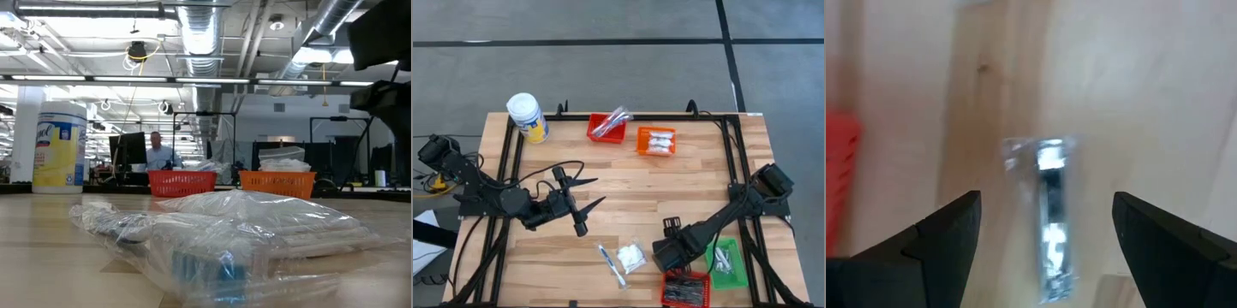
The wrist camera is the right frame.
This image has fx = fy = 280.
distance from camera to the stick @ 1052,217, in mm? approx. 135 mm
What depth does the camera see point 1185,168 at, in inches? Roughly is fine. approx. 5 in
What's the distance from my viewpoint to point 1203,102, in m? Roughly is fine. approx. 0.13 m
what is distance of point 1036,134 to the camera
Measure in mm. approx. 126 mm
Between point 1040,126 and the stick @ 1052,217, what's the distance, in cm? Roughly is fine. approx. 4 cm
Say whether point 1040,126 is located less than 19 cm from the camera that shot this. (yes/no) yes
